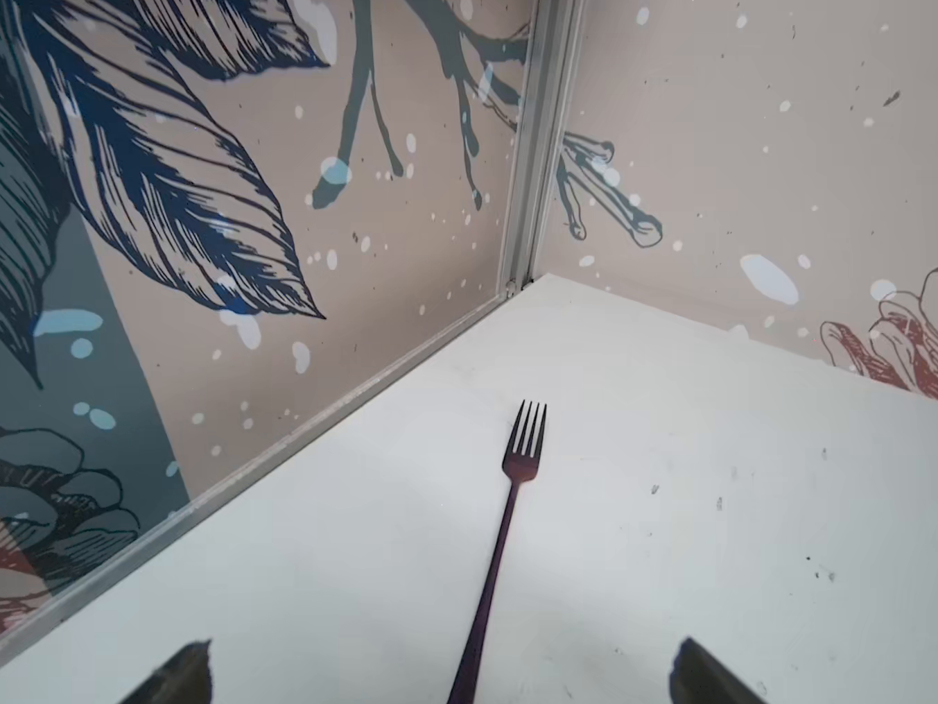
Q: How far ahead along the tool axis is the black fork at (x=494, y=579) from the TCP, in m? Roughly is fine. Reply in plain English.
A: The along-axis distance from the fingertips to the black fork at (x=494, y=579) works out to 0.12 metres.
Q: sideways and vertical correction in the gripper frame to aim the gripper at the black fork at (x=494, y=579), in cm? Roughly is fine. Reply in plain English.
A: The in-plane displacement from the gripper axis to the black fork at (x=494, y=579) amounts to 3 centimetres right and 11 centimetres down.
